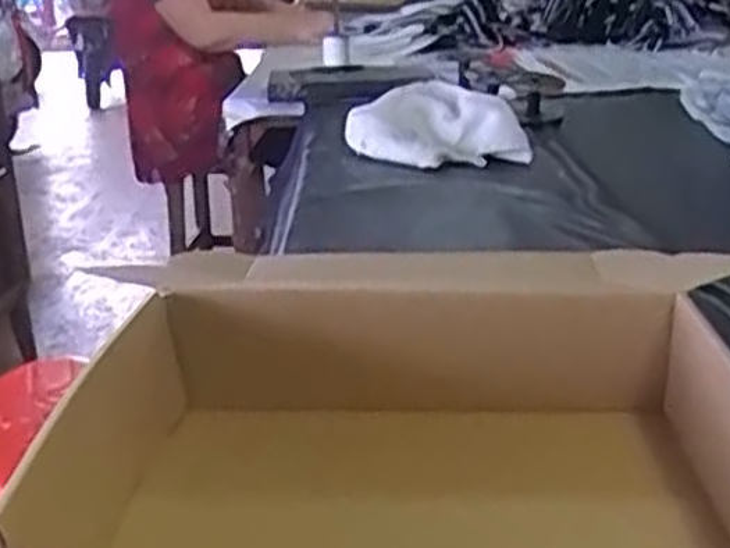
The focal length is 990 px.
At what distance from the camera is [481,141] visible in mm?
1320

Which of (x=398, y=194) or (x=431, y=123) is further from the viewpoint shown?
(x=431, y=123)

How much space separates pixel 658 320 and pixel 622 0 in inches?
70.79

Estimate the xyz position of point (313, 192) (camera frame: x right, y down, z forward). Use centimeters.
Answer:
(-6.3, -10.0, 121.6)

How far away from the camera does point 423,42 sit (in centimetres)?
204.0

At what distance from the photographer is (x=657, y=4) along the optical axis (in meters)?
2.056

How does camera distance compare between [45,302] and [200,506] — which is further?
[45,302]

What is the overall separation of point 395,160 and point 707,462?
83.7 centimetres

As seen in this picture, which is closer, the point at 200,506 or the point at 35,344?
the point at 200,506

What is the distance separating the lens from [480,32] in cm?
216.9

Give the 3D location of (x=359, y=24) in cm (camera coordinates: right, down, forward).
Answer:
(-1.5, -66.3, 263.6)

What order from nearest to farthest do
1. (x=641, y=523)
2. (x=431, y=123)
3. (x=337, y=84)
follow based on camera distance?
(x=641, y=523) → (x=431, y=123) → (x=337, y=84)

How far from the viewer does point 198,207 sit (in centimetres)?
275.0

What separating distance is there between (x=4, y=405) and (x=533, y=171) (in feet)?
2.391

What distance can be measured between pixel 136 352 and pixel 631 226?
0.630 metres

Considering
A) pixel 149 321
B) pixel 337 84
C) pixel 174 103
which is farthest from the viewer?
pixel 174 103

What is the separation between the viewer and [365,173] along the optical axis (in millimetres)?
1334

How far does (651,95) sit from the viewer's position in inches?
66.59

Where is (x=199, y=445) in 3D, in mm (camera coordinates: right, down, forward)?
(-98, 102, 592)

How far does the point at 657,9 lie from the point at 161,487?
1.823 metres

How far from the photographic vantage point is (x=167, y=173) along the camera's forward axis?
2426 mm

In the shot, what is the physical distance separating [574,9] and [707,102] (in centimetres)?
85.5

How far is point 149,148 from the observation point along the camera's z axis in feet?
8.072
